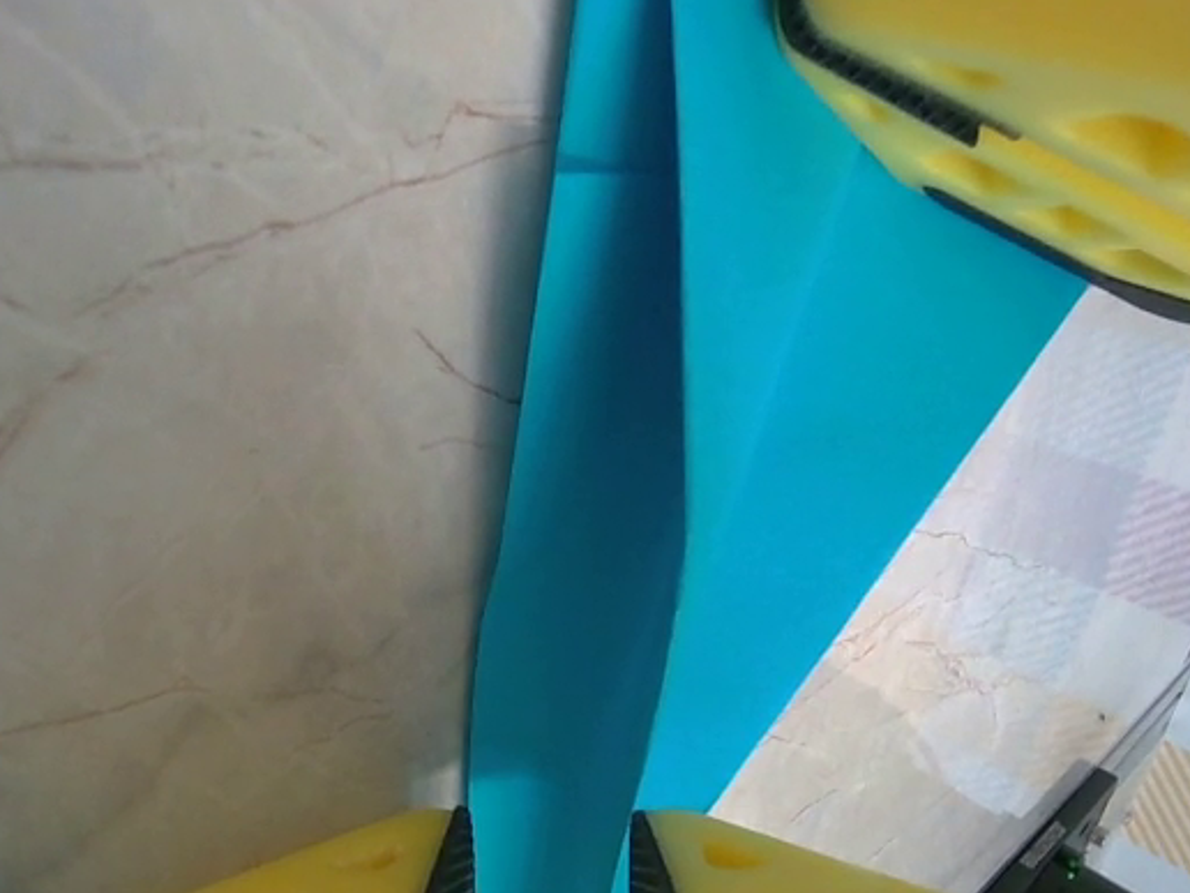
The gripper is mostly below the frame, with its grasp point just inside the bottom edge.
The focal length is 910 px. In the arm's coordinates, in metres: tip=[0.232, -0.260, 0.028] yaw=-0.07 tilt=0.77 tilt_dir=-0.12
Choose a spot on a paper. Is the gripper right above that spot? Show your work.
Paper: pixel (580, 603)
Spot straight below the gripper: (496, 812)
Error right in the image ≈ 0.011 m
Error up in the image ≈ 0.023 m
Image right, in the arm's axes = (cos(yaw), sin(yaw)) = (cos(-0.07), sin(-0.07)) = (0.998, -0.070)
Image up, in the arm's axes = (-sin(yaw), cos(yaw)) = (0.070, 0.998)
Move = error right × image right + error up × image up = 0.011 × (0.998, -0.070) + 0.023 × (0.070, 0.998) = (0.013, 0.022) m
New position = tip + move = (0.232, -0.260) + (0.013, 0.022) = (0.245, -0.238) m
Length of the move = √(0.013² + 0.022²) = 0.026 m
Lined up (within 0.02 m)? 0.026 ≥ 0.02, so no
